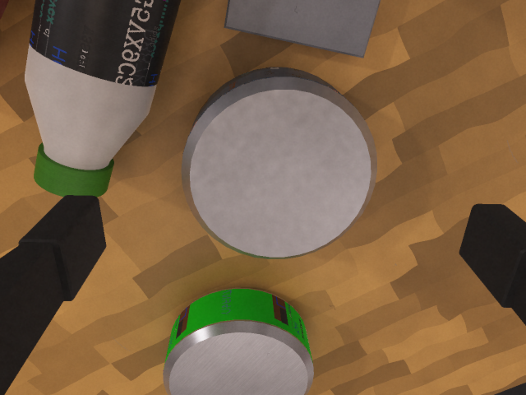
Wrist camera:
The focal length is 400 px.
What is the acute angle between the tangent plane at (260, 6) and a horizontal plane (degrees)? approximately 0°
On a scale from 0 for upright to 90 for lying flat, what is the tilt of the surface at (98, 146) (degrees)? approximately 48°
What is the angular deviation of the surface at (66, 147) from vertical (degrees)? approximately 69°
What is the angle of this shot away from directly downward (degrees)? approximately 26°
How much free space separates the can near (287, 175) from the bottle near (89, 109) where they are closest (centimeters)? approximately 1.8 centimetres
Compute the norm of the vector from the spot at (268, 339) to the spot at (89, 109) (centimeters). approximately 14.0 centimetres
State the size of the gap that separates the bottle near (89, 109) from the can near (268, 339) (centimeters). approximately 8.5 centimetres
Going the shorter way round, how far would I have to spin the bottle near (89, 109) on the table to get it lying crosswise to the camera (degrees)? approximately 68°
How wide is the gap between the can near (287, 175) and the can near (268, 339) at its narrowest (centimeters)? approximately 3.9 centimetres
